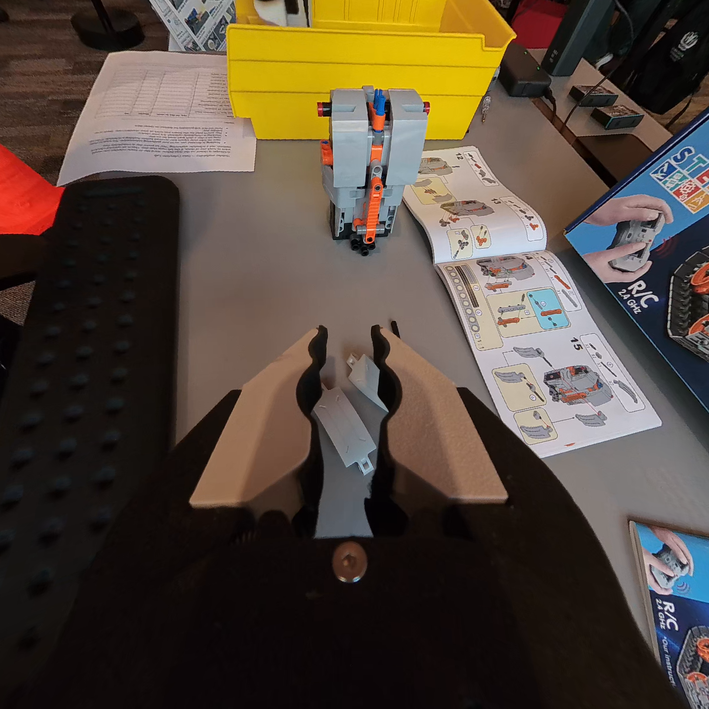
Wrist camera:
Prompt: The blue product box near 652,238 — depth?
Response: The blue product box near 652,238 sits 236mm from the camera.

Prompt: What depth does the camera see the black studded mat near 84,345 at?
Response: Seen from the camera, the black studded mat near 84,345 lies at a depth of 207mm.

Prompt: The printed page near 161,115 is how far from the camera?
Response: Looking through the camera, the printed page near 161,115 is about 368mm away.

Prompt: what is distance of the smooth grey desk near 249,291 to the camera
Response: The z-distance from the camera to the smooth grey desk near 249,291 is 262mm.

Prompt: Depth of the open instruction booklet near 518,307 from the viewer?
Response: Looking through the camera, the open instruction booklet near 518,307 is about 267mm away.

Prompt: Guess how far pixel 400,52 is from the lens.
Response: The distance from the camera to pixel 400,52 is 297mm.

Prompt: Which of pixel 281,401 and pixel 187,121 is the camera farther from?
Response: Of pixel 281,401 and pixel 187,121, the one sitting further away is pixel 187,121.

